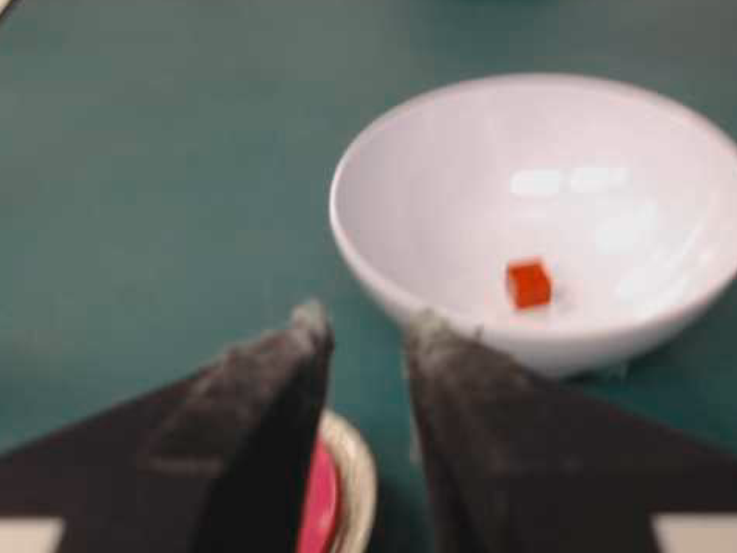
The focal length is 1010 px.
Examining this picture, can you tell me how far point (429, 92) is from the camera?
0.556 metres

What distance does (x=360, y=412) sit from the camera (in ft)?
1.247

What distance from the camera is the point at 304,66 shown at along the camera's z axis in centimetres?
58.8

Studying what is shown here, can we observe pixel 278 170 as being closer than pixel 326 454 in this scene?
No

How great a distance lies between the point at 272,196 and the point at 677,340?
20.4 centimetres

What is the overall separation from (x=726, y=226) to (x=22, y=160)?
35.6 cm

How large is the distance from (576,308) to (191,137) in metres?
0.239

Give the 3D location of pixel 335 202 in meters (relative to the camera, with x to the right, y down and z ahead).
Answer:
(-0.012, -0.027, 0.366)

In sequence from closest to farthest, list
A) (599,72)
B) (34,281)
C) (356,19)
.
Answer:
1. (34,281)
2. (599,72)
3. (356,19)

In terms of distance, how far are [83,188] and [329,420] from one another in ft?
0.749

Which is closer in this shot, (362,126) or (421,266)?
(421,266)

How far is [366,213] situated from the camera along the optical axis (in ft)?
1.269

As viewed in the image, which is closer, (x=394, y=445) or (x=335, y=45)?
(x=394, y=445)

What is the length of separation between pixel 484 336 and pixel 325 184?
0.633 ft

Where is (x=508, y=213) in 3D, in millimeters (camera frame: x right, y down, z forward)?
(61, -27, 440)

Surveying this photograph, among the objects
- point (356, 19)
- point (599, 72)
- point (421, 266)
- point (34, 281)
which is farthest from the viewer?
point (356, 19)

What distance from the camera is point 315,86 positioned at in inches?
22.43

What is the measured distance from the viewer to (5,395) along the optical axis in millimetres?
401

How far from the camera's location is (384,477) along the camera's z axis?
1.167ft

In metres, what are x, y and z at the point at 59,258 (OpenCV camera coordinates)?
(-0.142, -0.008, 0.465)

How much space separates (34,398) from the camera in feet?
1.307

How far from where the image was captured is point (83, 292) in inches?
17.54

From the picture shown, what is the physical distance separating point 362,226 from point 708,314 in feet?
0.483
